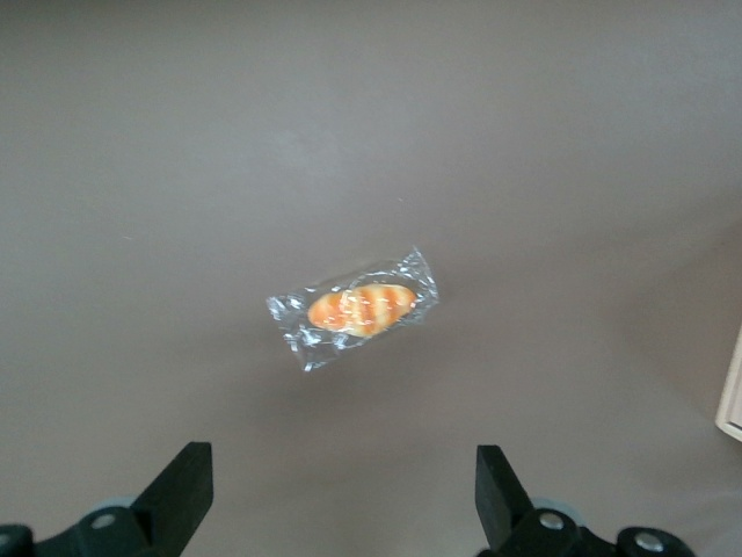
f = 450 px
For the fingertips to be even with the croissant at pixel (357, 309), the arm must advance 39 cm.
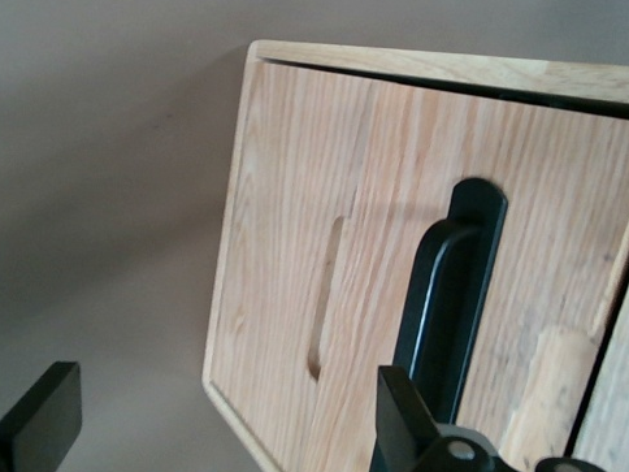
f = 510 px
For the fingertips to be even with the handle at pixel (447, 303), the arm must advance 8 cm.
